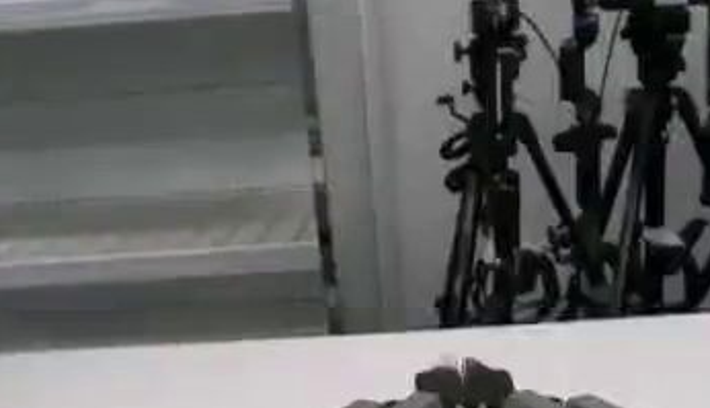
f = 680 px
**Question:** Point <159, 109> is how far from the camera? Reply in plain English.
**Answer:** Point <159, 109> has a depth from the camera of 137 cm.

**Question:** Point <663, 376> is how far from the camera? Reply in plain English.
**Answer:** Point <663, 376> has a depth from the camera of 41 cm.

**Question:** Point <23, 60> is how far from the camera? Reply in plain English.
**Answer:** Point <23, 60> has a depth from the camera of 139 cm.

**Question:** Point <550, 91> is how far from the camera? Reply in plain English.
**Answer:** Point <550, 91> has a depth from the camera of 143 cm.

**Question:** Point <253, 56> is how far from the camera? Reply in plain English.
**Answer:** Point <253, 56> has a depth from the camera of 132 cm.

**Question:** Point <97, 204> is how far from the camera? Reply in plain English.
**Answer:** Point <97, 204> has a depth from the camera of 138 cm.

